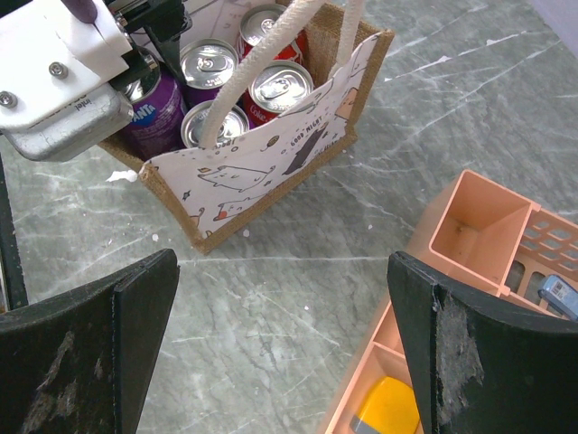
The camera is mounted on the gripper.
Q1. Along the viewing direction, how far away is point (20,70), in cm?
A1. 12.2 cm

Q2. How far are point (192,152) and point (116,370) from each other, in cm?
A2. 15.0 cm

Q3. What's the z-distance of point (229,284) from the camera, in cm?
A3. 35.6 cm

